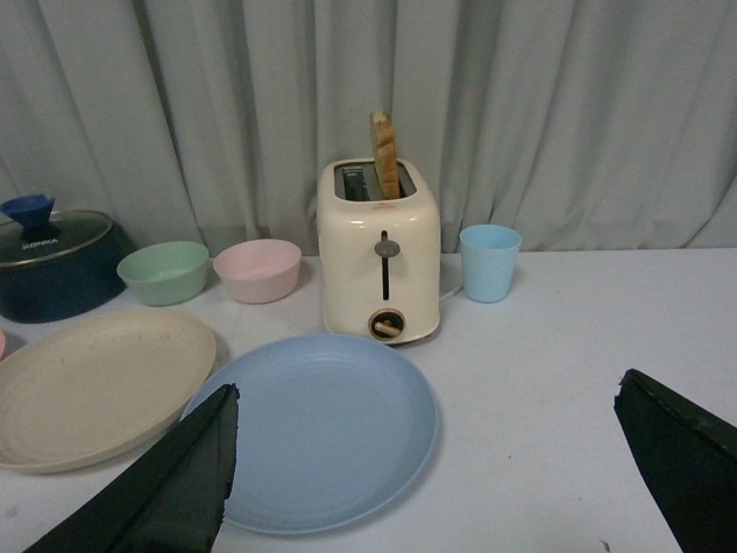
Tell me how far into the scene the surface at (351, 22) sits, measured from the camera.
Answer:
0.53 m
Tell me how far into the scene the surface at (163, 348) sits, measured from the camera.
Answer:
0.52 m
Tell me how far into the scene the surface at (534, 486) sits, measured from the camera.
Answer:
0.36 m
